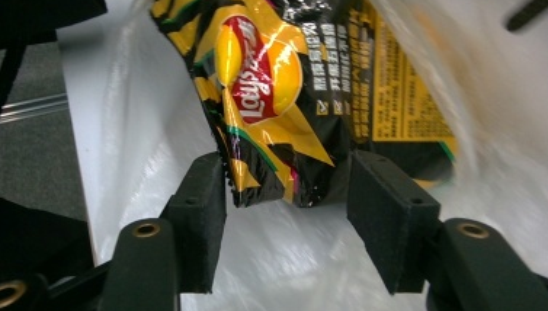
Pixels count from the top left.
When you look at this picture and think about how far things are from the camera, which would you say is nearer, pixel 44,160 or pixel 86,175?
pixel 86,175

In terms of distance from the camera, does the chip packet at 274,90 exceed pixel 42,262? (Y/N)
N

